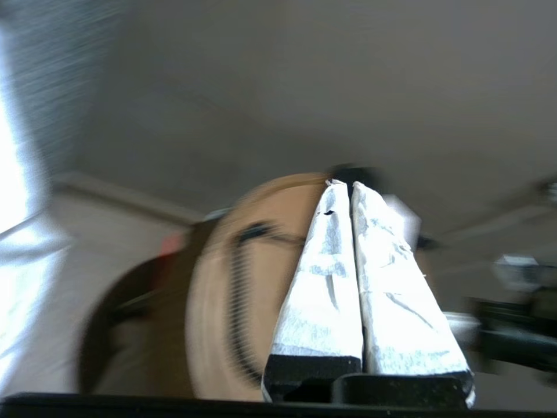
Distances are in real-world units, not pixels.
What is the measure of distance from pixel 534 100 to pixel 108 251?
3.044 ft

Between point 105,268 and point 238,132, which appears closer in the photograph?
point 238,132

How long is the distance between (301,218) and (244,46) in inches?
8.83

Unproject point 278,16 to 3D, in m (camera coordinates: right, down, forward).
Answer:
(0.002, -0.213, 0.422)

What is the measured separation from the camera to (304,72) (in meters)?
0.490

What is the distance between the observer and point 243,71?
0.503 meters

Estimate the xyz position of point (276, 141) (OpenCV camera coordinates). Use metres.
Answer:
(0.000, -0.112, 0.634)

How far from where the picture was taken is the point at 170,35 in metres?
0.464

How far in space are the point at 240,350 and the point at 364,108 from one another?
36.6cm

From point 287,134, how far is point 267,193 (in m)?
0.163

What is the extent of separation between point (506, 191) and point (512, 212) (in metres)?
0.100

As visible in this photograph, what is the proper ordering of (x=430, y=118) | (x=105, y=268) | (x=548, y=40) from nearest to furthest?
1. (x=548, y=40)
2. (x=430, y=118)
3. (x=105, y=268)

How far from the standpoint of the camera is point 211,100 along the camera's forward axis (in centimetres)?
56.3

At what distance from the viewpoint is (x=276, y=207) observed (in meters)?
0.479

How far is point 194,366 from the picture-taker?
374 millimetres

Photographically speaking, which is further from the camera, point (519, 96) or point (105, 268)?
point (105, 268)

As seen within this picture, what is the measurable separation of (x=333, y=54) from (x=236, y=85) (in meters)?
0.143

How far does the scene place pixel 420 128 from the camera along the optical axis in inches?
22.03

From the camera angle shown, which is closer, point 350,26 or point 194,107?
point 350,26

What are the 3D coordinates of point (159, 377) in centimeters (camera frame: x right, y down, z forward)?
(-12.4, 17.9, 40.7)

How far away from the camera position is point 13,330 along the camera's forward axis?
0.974 ft

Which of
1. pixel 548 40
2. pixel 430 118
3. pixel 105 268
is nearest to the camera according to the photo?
pixel 548 40

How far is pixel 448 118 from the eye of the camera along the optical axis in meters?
0.534
